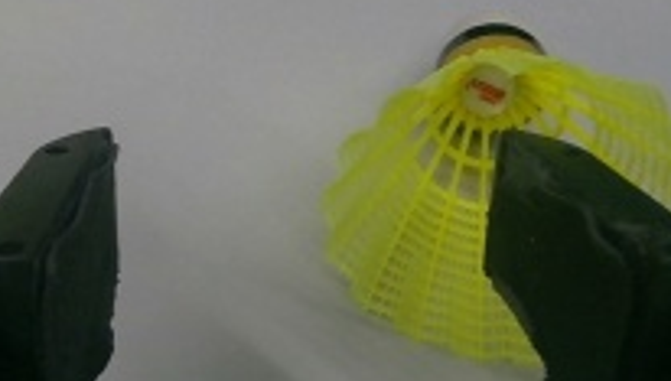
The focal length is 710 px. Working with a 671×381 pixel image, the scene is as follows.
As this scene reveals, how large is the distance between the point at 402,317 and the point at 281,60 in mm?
74

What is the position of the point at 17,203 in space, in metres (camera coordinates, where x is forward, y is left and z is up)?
(0.073, 0.034, -0.002)

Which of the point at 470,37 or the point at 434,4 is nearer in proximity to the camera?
the point at 470,37

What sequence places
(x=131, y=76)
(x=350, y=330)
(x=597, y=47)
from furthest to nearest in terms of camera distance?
(x=597, y=47) → (x=131, y=76) → (x=350, y=330)

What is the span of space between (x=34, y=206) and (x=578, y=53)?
0.583ft

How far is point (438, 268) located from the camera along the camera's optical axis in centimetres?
15.2

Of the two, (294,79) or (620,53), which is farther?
(620,53)

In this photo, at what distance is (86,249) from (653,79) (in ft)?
0.603

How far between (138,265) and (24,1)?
82 millimetres

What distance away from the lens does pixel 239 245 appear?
0.486ft

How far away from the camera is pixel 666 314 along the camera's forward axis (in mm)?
73

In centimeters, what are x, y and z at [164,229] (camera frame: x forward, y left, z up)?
(14.6, 3.6, -0.8)

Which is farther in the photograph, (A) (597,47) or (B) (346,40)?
(A) (597,47)

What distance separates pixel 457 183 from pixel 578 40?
80 millimetres

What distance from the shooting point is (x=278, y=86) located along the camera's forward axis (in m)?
0.176

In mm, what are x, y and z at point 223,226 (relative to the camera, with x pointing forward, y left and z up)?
(150, 24, -7)

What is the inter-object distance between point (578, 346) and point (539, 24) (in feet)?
0.497

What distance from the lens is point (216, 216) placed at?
0.151 meters

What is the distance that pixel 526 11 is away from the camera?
21.9cm

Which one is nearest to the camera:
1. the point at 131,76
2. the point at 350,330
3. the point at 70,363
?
the point at 70,363

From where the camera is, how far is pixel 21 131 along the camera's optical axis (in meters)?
0.150

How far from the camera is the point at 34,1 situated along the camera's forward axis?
0.172m

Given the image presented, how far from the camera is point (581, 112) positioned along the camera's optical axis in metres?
0.151
